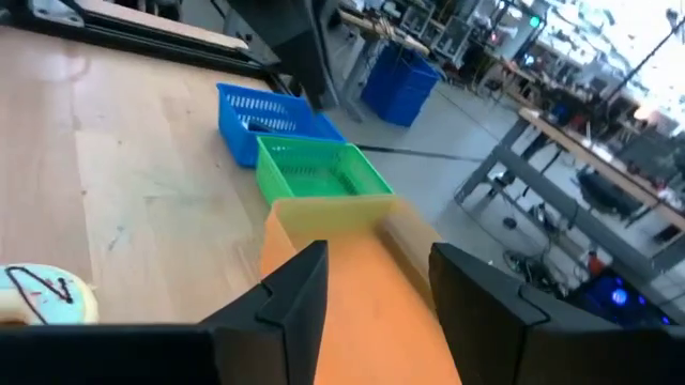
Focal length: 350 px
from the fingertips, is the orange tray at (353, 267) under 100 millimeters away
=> no
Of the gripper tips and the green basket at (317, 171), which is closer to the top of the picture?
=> the green basket at (317, 171)
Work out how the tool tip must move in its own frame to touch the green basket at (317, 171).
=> 48 millimeters left, 82 millimeters down, 357 millimeters forward
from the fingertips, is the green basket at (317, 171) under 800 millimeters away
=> yes
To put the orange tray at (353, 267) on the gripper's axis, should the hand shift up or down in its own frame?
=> down
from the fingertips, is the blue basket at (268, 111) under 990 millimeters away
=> yes
